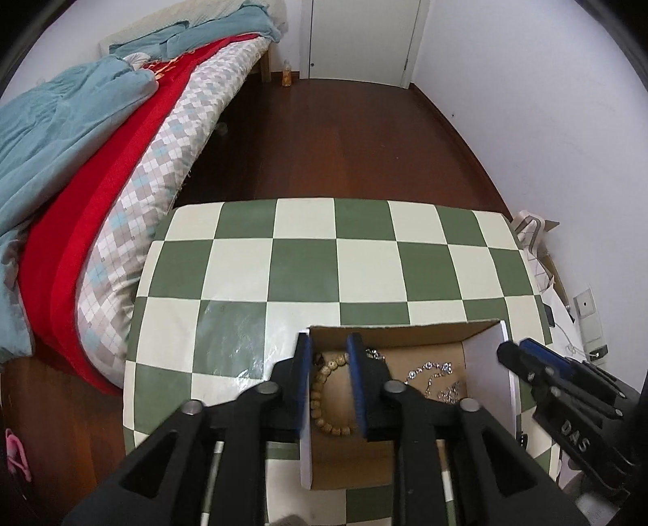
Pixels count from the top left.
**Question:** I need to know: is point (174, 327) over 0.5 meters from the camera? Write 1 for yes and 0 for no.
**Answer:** 0

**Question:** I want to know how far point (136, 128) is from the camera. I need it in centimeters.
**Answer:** roughly 34.7 centimeters

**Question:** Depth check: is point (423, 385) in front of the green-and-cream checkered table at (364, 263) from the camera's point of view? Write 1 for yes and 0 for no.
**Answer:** 1

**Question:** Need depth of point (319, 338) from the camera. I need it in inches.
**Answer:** roughly 7.7 inches

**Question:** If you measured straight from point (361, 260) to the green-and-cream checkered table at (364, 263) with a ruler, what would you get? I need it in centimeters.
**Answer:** roughly 0.5 centimeters

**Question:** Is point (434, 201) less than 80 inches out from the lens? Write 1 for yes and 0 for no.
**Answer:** 1

